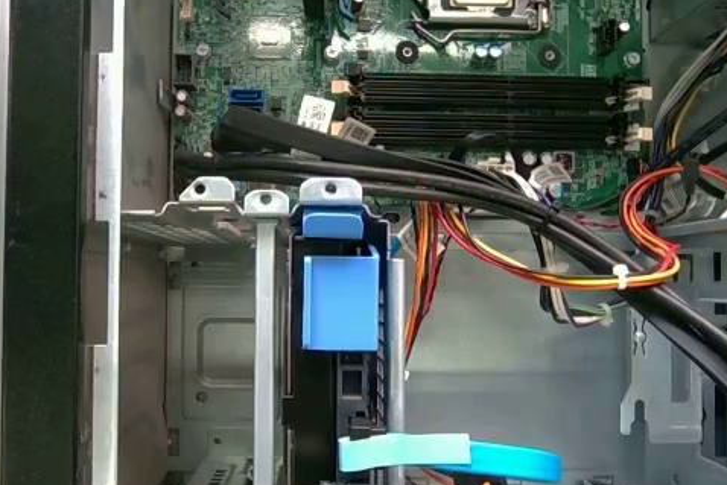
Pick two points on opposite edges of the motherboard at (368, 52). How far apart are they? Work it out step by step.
Actual size ≈ 24.4 cm
Endpoints: (177, 52), (642, 52)
Size in the image = 642 − 177 = 465 px
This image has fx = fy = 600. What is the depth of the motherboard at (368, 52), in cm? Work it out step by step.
Distance from the camera = focal length × actual size ÷ size in the image = 600 × 24.4 ÷ 465 = 31.5 cm
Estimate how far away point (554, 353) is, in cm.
32.5
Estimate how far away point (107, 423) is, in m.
0.155
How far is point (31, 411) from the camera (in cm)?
14.7
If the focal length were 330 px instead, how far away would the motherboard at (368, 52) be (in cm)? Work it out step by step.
Distance from the camera = focal length × actual size ÷ size in the image = 330 × 24.4 ÷ 465 = 17.3 cm
